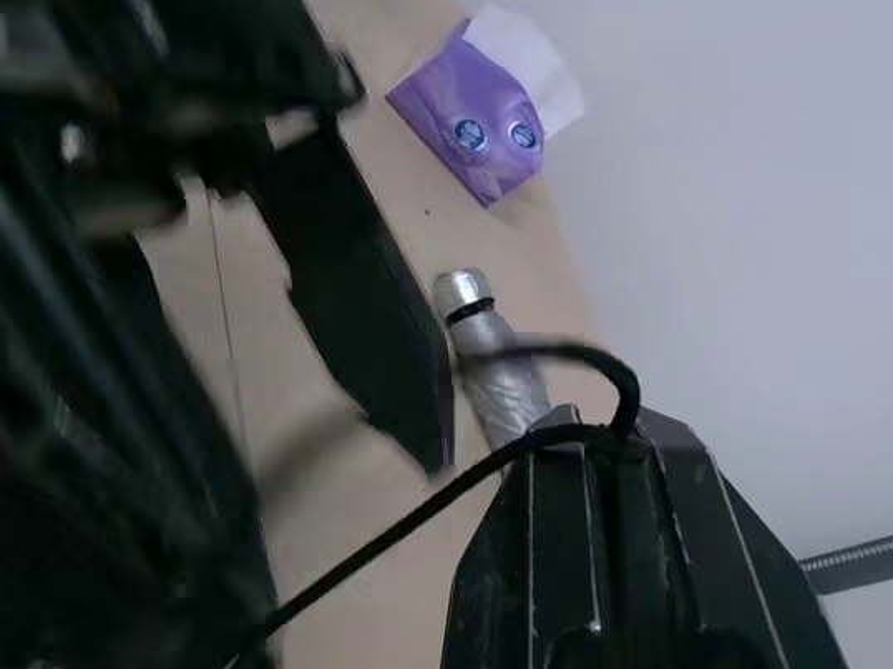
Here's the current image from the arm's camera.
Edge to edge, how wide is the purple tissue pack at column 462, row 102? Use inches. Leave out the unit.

4.2

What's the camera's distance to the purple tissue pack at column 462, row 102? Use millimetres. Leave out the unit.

461

